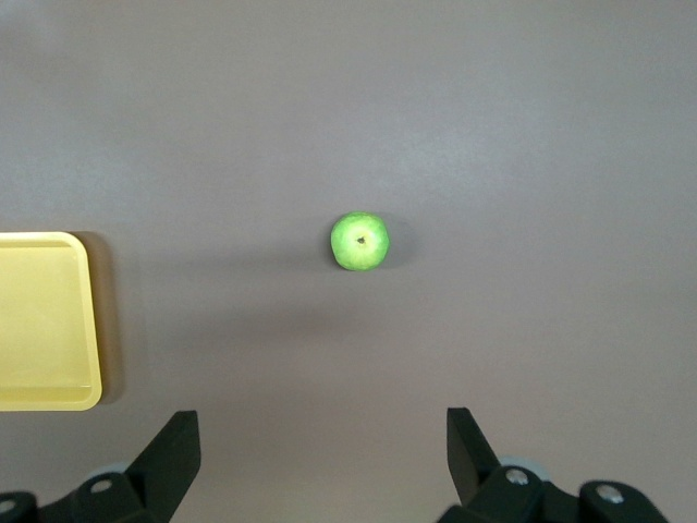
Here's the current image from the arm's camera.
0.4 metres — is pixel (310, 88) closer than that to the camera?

No

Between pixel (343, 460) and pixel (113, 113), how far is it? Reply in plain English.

The actual distance between pixel (113, 113) and pixel (343, 460) is close to 0.602 metres.

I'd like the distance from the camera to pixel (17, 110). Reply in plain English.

Seen from the camera, pixel (17, 110) lies at a depth of 0.580 metres.

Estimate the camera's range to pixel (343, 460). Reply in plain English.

In this image, the depth of pixel (343, 460) is roughly 0.643 metres.

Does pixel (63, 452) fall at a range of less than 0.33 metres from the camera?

No

